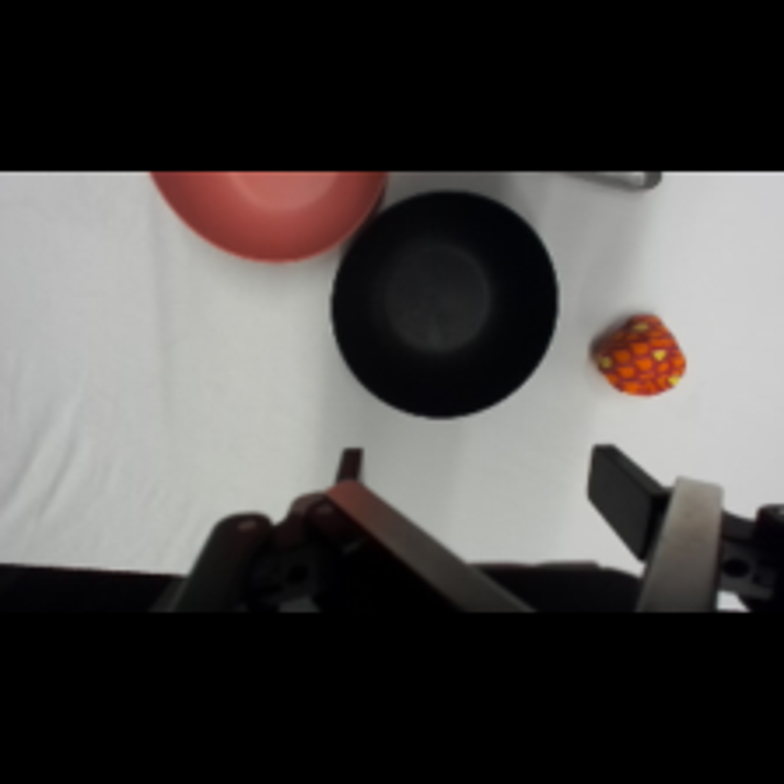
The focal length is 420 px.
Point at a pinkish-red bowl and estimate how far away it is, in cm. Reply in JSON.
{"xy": [267, 208], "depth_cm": 35.6}
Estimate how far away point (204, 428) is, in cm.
42.6
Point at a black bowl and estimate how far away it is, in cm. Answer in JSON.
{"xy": [446, 302], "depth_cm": 38.1}
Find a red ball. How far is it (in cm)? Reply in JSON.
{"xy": [638, 355], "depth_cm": 34.5}
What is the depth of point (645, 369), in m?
0.347
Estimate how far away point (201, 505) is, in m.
0.457
